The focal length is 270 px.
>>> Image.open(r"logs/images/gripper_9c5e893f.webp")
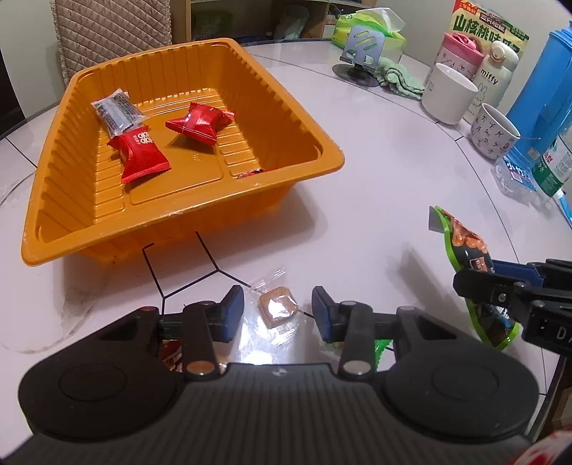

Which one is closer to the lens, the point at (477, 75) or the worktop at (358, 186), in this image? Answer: worktop at (358, 186)
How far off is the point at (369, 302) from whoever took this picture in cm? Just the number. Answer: 18.7
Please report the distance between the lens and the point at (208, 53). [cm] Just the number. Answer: 28.3
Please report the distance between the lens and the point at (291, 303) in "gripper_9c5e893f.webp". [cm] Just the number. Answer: 16.8
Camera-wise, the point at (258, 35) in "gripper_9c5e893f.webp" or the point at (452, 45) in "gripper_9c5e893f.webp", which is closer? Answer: point at (452, 45) in "gripper_9c5e893f.webp"
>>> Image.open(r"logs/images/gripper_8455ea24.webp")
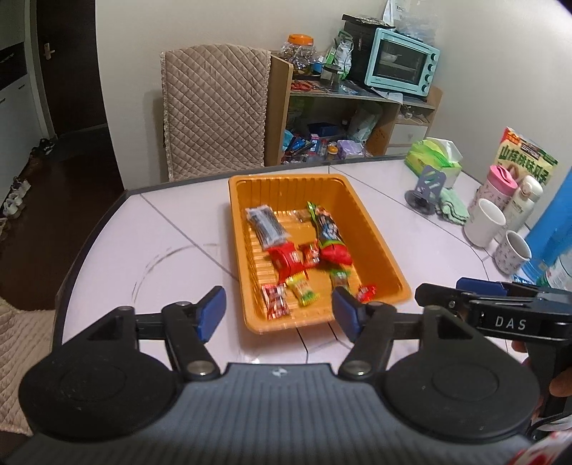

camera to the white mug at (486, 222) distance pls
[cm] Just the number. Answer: 43.9
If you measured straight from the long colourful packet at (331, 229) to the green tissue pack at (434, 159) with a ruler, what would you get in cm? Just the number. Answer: 39.8
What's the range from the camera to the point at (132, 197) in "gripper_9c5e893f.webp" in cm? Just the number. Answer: 20.7
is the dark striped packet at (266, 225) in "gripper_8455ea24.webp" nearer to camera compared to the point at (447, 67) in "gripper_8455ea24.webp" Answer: yep
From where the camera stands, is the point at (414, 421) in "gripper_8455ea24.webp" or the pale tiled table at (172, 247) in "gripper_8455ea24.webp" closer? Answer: point at (414, 421) in "gripper_8455ea24.webp"
